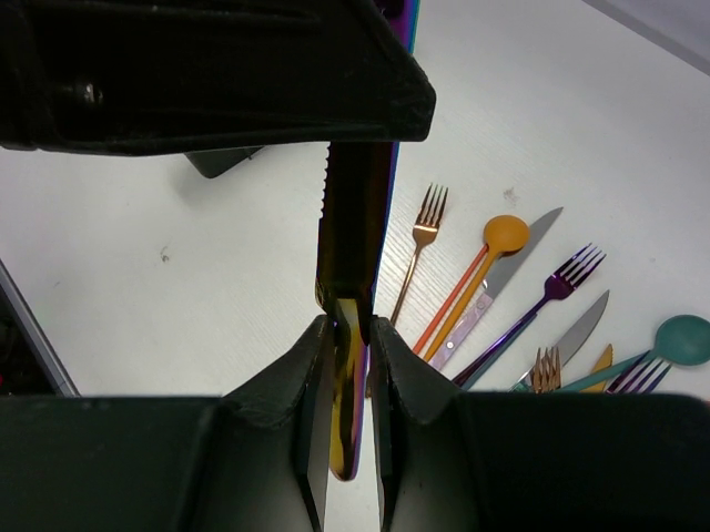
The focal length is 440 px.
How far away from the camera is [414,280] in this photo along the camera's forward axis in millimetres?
413

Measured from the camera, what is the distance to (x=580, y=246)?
40.8cm

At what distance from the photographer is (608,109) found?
1.499ft

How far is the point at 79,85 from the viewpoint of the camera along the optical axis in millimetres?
76

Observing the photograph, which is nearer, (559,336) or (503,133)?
(559,336)

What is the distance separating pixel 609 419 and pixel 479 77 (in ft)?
1.71

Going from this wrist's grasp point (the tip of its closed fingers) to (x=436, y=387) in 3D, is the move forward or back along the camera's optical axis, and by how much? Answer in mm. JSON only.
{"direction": "back", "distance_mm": 66}

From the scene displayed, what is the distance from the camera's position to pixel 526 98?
47.2cm

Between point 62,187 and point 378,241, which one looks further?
point 62,187

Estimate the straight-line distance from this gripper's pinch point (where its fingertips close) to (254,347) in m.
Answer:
0.28

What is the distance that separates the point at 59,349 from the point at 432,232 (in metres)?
0.38

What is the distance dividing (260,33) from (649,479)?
0.09 metres

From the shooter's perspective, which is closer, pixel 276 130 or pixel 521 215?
pixel 276 130

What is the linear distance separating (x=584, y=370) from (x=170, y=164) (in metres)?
0.47

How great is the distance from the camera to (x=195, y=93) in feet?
0.28

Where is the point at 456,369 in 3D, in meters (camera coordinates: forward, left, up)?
(0.381, -0.092, -0.092)

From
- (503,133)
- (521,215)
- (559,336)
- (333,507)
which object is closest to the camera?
(333,507)

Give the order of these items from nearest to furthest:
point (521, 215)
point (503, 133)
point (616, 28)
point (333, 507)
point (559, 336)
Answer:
1. point (333, 507)
2. point (559, 336)
3. point (521, 215)
4. point (503, 133)
5. point (616, 28)

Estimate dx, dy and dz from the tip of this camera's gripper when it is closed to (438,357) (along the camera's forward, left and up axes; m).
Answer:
(0.233, -0.077, -0.061)

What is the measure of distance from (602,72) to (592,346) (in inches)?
12.01

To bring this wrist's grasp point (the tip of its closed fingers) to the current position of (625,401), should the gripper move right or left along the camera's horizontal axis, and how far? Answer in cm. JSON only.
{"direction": "right", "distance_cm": 2.1}

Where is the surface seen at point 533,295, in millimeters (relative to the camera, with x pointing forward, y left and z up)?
(396, -166, -28)

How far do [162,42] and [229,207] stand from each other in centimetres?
39.5

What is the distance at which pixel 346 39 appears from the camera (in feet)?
0.28

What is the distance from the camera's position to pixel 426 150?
461 mm

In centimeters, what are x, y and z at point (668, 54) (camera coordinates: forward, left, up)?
(47.3, -34.7, 22.9)

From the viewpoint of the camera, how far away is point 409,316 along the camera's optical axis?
40.1 centimetres
